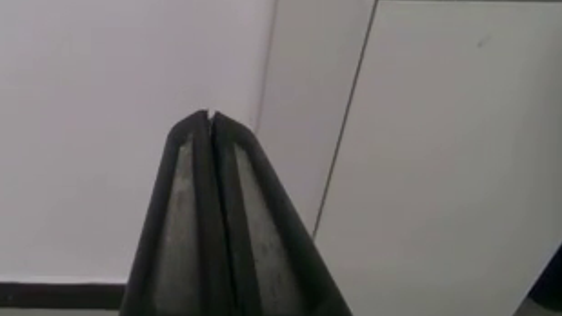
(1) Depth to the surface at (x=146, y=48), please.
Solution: Roughly 79 cm from the viewpoint.
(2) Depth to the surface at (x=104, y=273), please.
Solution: Roughly 109 cm from the viewpoint.
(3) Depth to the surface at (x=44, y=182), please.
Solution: Roughly 92 cm from the viewpoint.
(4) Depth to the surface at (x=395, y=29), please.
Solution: Roughly 47 cm from the viewpoint.
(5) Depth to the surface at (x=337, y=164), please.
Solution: Roughly 55 cm from the viewpoint.
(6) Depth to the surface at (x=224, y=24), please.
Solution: Roughly 79 cm from the viewpoint.
